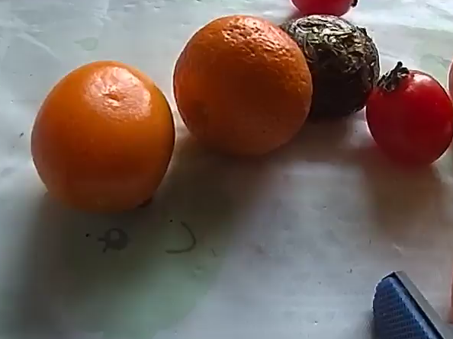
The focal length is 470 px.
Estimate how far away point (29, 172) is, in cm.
13.6
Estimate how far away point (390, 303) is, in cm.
9.9
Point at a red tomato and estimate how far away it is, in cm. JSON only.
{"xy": [410, 114], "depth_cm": 12.3}
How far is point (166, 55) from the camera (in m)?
0.17
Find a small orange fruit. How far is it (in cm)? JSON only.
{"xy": [105, 125], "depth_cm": 10.7}
